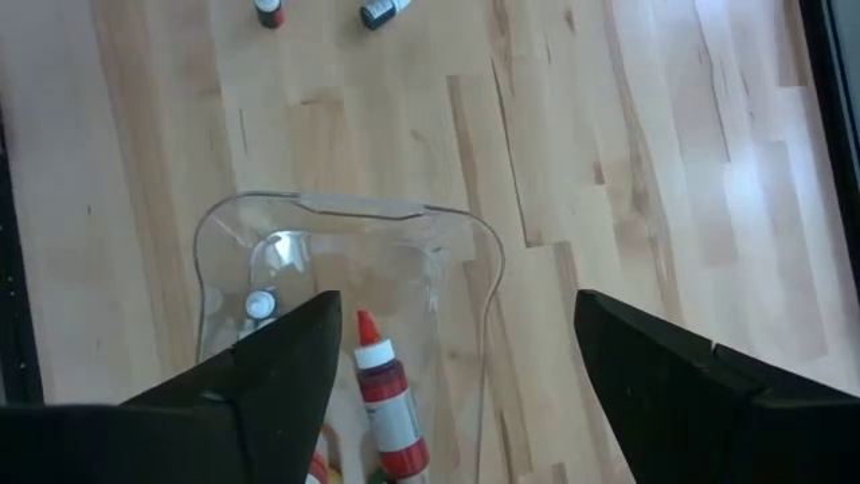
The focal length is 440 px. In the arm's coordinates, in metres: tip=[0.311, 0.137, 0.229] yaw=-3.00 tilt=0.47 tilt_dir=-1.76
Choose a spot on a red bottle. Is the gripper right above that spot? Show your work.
Red bottle: pixel (390, 405)
Going straight down, the gripper lands at: (392, 288)
Offset right in the picture ≈ -0.004 m
Offset up in the picture ≈ -0.080 m
Picture right, in the arm's axes = (cos(yaw), sin(yaw)) = (cos(-3.00), sin(-3.00)) = (-0.990, -0.141)
Picture up, in the arm's axes = (-sin(yaw), cos(yaw)) = (0.141, -0.990)
Move = offset right · picture right + offset up · picture up = -0.004 · (-0.990, -0.141) + (-0.080) · (0.141, -0.990) = (-0.007, 0.080) m
New position = tip + move = (0.311, 0.137) + (-0.007, 0.080) = (0.304, 0.217) m
Length of the move = √((-0.007)² + 0.080²) = 0.080 m
Lined up (within 0.02 m)? 0.080 ≥ 0.02, so no
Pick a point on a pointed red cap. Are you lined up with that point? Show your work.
Pointed red cap: pixel (368, 334)
Going straight down, the gripper lands at: (392, 288)
Offset right in the picture ≈ -0.019 m
Offset up in the picture ≈ -0.033 m
Picture right, in the arm's axes = (cos(yaw), sin(yaw)) = (cos(-3.00), sin(-3.00)) = (-0.990, -0.141)
Picture up, in the arm's axes = (-sin(yaw), cos(yaw)) = (0.141, -0.990)
Move = offset right · picture right + offset up · picture up = -0.019 · (-0.990, -0.141) + (-0.033) · (0.141, -0.990) = (0.014, 0.035) m
New position = tip + move = (0.311, 0.137) + (0.014, 0.035) = (0.325, 0.172) m
Length of the move = √(0.014² + 0.035²) = 0.038 m
Lined up (within 0.02 m)? 0.038 ≥ 0.02, so no
